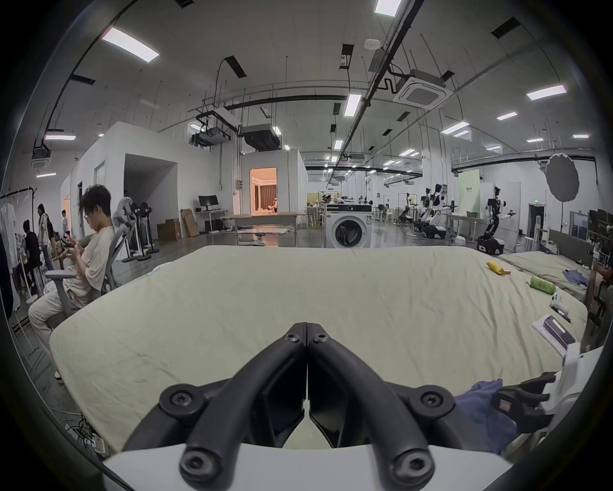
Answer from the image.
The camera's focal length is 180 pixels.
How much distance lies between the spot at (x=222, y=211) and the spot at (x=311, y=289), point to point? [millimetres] 6529 millimetres
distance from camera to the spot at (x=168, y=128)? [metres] 5.728 metres
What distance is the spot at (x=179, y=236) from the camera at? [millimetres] 4508 millimetres
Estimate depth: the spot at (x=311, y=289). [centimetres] 57.5 centimetres
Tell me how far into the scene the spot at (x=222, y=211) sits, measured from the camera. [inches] 241.4 inches
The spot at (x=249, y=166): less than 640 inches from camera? yes
